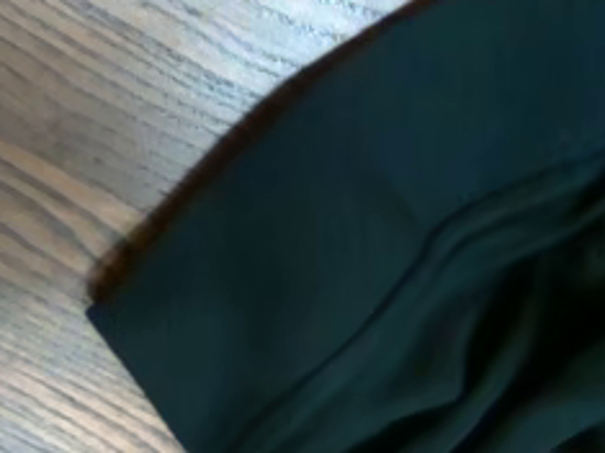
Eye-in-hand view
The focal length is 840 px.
Judging from the image, how far is the spot at x=127, y=78 from the spot at x=523, y=70 (centimeters)? No need to be exact.
=> 10
Distance between the spot at x=335, y=119 and the spot at x=374, y=114 please
I need it in centimeters. No need to be exact.
=> 1
Please tell me the depth of the spot at x=459, y=433 as seen from the camera. I need it in centimeters. No need to be exact.
=> 23
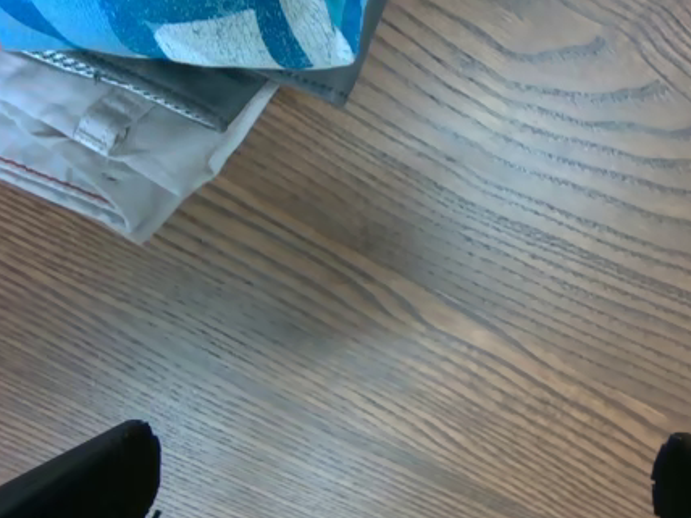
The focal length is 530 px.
Judging from the image, how far is the spot at x=494, y=299 from the spot at x=178, y=133 (centimeters)? No need to be exact.
=> 14
Distance between the spot at x=491, y=507 and the spot at x=564, y=363 please
I need it in centimeters. No need to be exact.
=> 8
Please tell me the depth of the spot at x=41, y=147 as seen from the camera. I need it in centimeters. No need to be exact.
=> 19
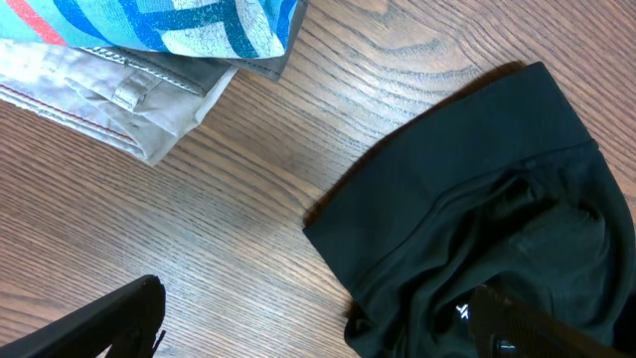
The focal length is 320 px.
Judging from the image, how far is the spot at x=466, y=101 from the spot at x=576, y=155 (centimeters)? No need to be exact.
=> 8
Distance between the spot at x=128, y=129 and the spot at x=533, y=145 please
I need it in centimeters. No need to be exact.
=> 24
Please tell me the depth of the spot at x=466, y=101 as seen from the camera. I need it in centimeters. No need to be exact.
=> 20
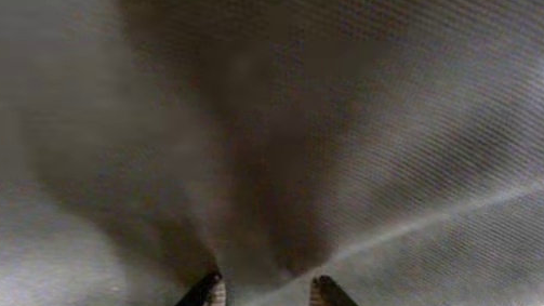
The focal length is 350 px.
Judging from the image, how far is the spot at x=513, y=92 from the spot at x=191, y=156 (centimeters)? No need to be exact.
=> 7
Distance between the spot at x=427, y=251 and the spot at x=208, y=226 please
I need it in centimeters. No need to be exact.
=> 6
Please tell me the depth of the spot at x=513, y=92 as seen from the camera. I need it in centimeters. No need to be exact.
=> 7
